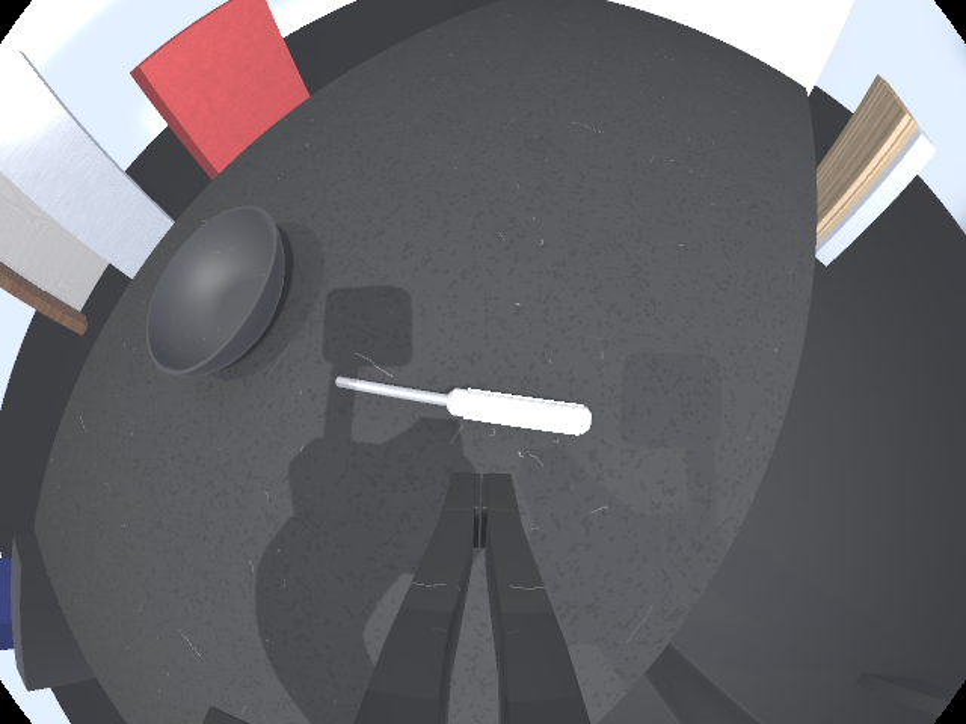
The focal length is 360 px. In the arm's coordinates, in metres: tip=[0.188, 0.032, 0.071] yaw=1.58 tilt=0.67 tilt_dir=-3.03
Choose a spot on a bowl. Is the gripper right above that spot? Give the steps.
Bowl: at (216, 293)
Where the gripper would land, going straight down: (492, 489)
Offset right in the picture ≈ -0.242 m
Offset up in the picture ≈ 0.135 m
Picture right, in the arm's axes = (cos(yaw), sin(yaw)) = (cos(1.58), sin(1.58)) = (-0.009, 1.000)
Picture up, in the arm's axes = (-sin(yaw), cos(yaw)) = (-1.000, -0.009)
Move = offset right · picture right + offset up · picture up = -0.242 · (-0.009, 1.000) + 0.135 · (-1.000, -0.009) = (-0.133, -0.243) m
New position = tip + move = (0.188, 0.032) + (-0.133, -0.243) = (0.055, -0.211) m
Length of the move = √((-0.133)² + (-0.243)²) = 0.277 m
Lined up (within 0.02 m)? 0.277 ≥ 0.02, so no
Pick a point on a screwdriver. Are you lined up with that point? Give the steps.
Screwdriver: at (491, 406)
Where the gripper would land, going straight down: (492, 489)
Offset right in the picture ≈ -0.001 m
Offset up in the picture ≈ 0.044 m
Picture right, in the arm's axes = (cos(yaw), sin(yaw)) = (cos(1.58), sin(1.58)) = (-0.009, 1.000)
Picture up, in the arm's axes = (-sin(yaw), cos(yaw)) = (-1.000, -0.009)
Move = offset right · picture right + offset up · picture up = -0.001 · (-0.009, 1.000) + 0.044 · (-1.000, -0.009) = (-0.044, -0.001) m
New position = tip + move = (0.188, 0.032) + (-0.044, -0.001) = (0.144, 0.031) m
Length of the move = √((-0.044)² + (-0.001)²) = 0.044 m
Lined up (within 0.02 m)? 0.044 ≥ 0.02, so no
